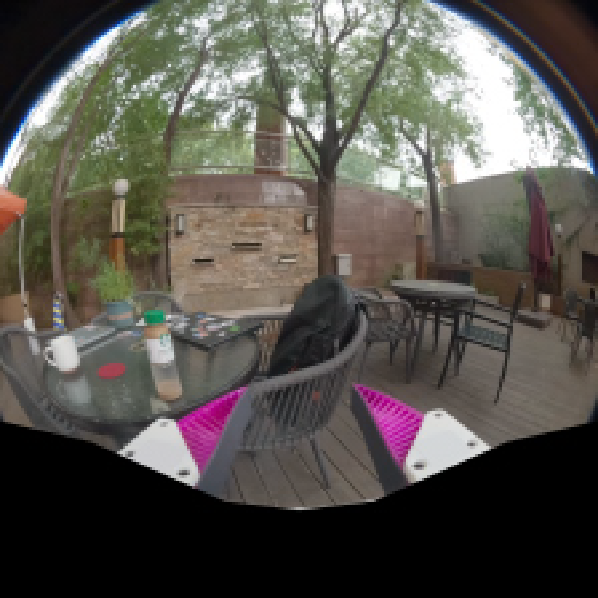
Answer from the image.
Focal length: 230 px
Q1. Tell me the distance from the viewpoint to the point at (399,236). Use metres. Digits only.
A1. 5.28

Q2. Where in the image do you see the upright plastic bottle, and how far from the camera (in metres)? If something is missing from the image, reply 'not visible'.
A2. (161,356), 0.34 meters

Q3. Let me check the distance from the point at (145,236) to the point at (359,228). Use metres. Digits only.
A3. 4.09

